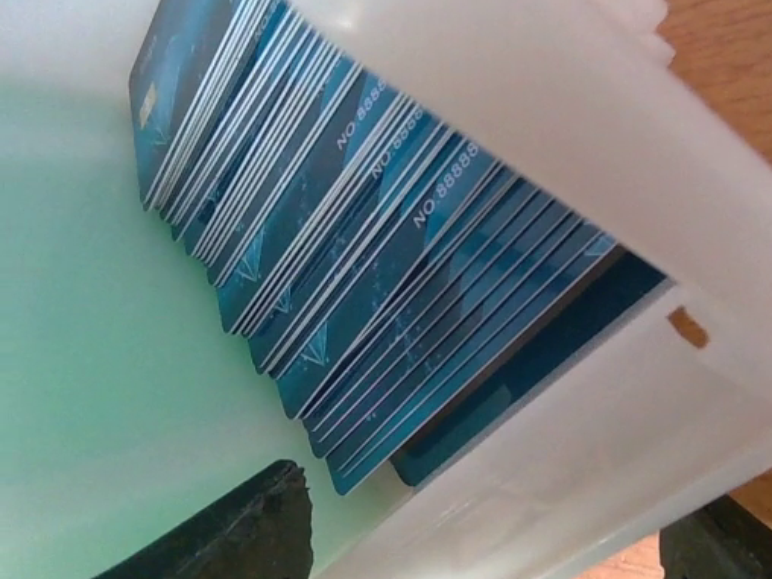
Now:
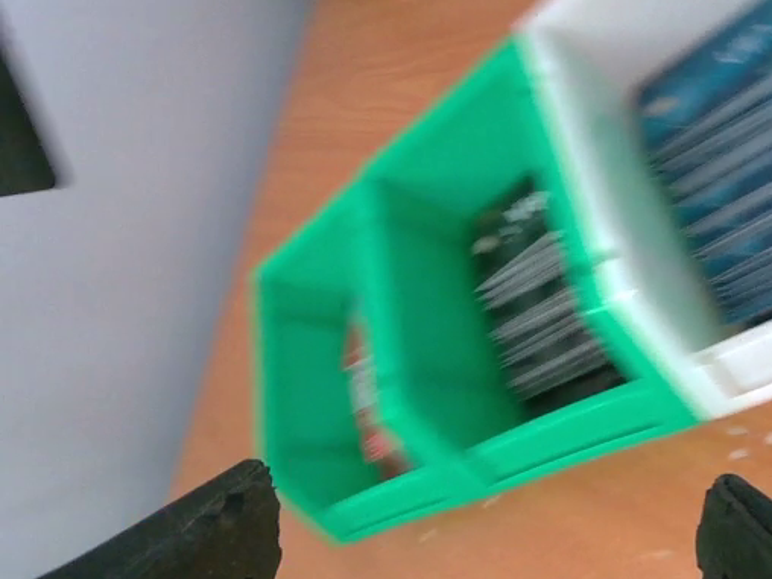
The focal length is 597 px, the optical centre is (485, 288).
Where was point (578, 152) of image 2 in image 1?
out of view
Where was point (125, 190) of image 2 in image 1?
out of view
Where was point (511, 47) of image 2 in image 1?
out of view
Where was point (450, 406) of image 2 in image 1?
out of view
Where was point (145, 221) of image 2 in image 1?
out of view
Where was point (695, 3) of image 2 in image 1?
out of view
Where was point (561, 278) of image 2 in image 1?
hidden
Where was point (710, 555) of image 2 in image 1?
on the gripper
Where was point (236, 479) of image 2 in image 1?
on the gripper
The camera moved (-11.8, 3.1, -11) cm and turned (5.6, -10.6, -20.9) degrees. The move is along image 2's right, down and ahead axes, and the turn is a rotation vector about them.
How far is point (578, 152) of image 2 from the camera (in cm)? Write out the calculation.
In image 1: out of view, so can't triangulate
Estimated depth: about 22.3 cm
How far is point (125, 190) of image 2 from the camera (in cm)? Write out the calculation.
In image 1: out of view, so can't triangulate
Estimated depth: about 59.2 cm
